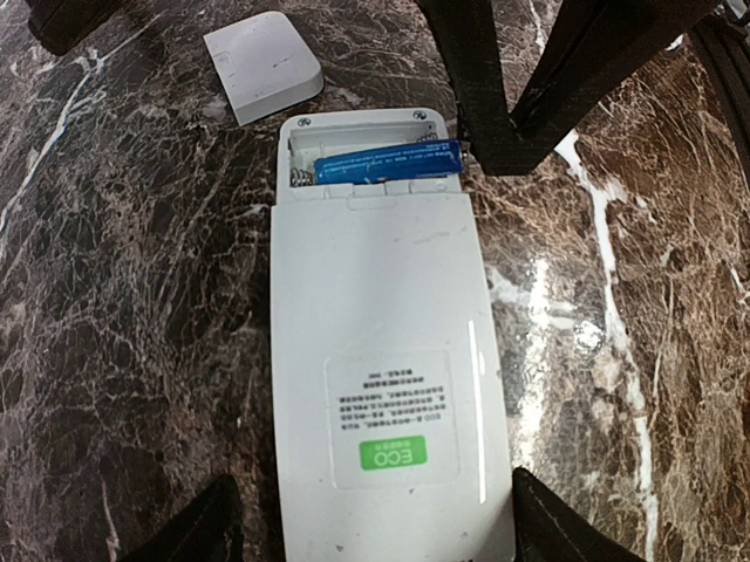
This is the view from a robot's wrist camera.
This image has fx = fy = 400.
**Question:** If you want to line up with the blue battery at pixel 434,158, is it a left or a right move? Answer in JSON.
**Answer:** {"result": "right"}

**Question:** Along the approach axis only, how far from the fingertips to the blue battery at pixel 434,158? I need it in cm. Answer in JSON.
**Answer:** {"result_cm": 4.5}

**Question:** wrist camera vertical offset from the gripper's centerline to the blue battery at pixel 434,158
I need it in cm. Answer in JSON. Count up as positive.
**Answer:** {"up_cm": 7.5}

